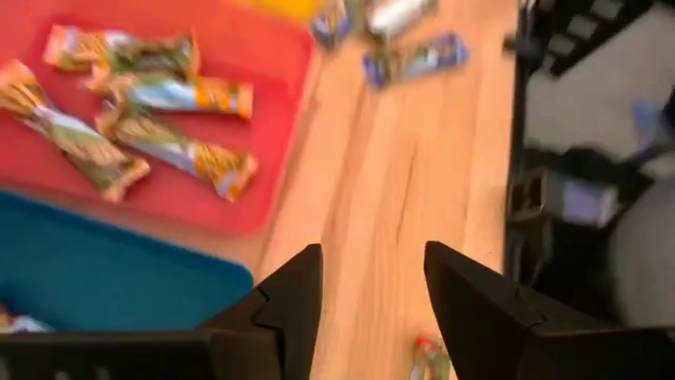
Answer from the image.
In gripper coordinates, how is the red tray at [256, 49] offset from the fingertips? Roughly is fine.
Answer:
left 0.09 m, then up 0.07 m, then forward 0.27 m
